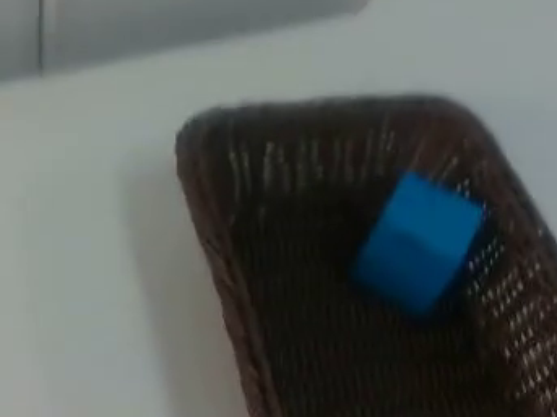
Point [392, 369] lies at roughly 54.6 cm from the camera.
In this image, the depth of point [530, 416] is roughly 53.5 cm.
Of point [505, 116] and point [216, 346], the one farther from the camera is point [505, 116].
